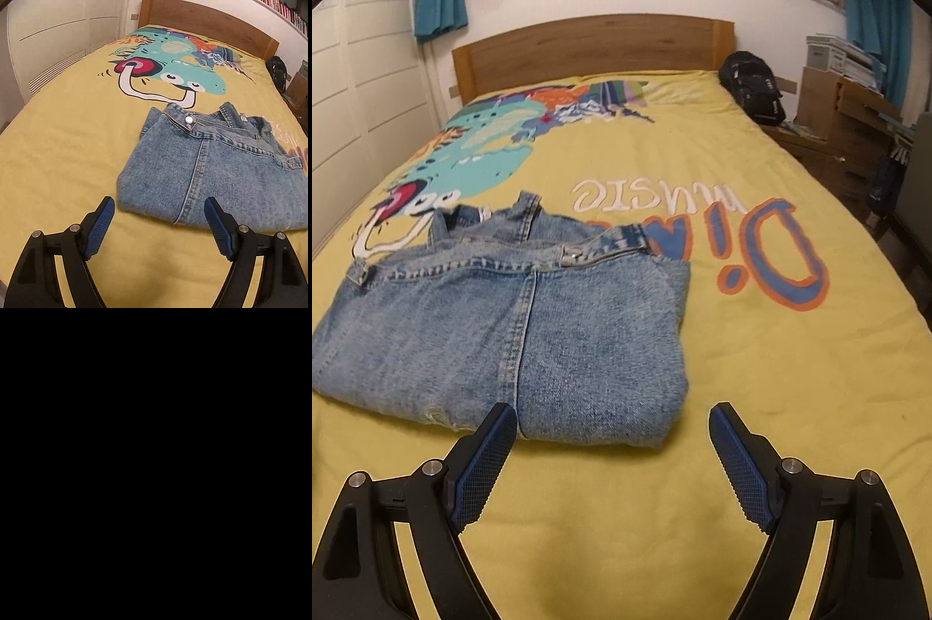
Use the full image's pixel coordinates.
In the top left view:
Input: Is pixel (180, 96) nearer to the camera than the blue denim jacket seen at (216, 171), or the other way round? Reply in plain English.
Output: The blue denim jacket seen at (216, 171), it seems.
Input: Find the depth of the yellow bedspread seen at (62, 147). Report lengths in cm. Reply in plain English.
Output: About 24.4cm from the camera.
Input: Of pixel (110, 108) and pixel (242, 97), which sits deeper in the scene? Reply in plain English.
Output: I think pixel (242, 97).
Input: How much is the distance from the yellow bedspread seen at (62, 147) to pixel (59, 133), in cm? Reply in plain English.
Output: Somewhere around 4.5cm.
Input: Tell me the distance between the camera and pixel (59, 133). Report lengths in cm. Reply in plain English.
Output: The depth is 26.4cm.
Input: Are the camera and pixel (190, 161) less than 31cm apart?
Output: yes
Input: Which is further into the scene, pixel (191, 200) or pixel (47, 111)? Reply in plain English.
Output: Pixel (47, 111), I'd say.
Input: So how far is the blue denim jacket seen at (216, 171) from pixel (191, 200), in cm? Reply in plain English.
Output: That's roughly 7.0cm.
